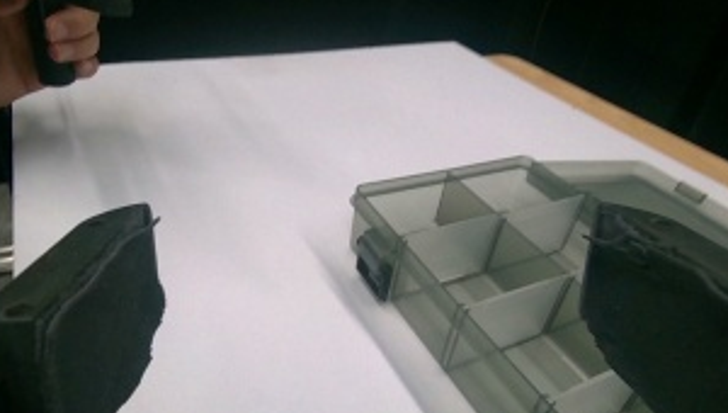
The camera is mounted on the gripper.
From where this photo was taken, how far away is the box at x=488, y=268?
12.1 inches.
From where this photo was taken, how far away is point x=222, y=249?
11.7 inches.
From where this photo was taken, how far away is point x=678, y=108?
59.4 inches.
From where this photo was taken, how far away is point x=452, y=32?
57.9 inches.
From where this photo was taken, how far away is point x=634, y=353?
3.4 inches.
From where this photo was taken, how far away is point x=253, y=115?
17.3 inches.
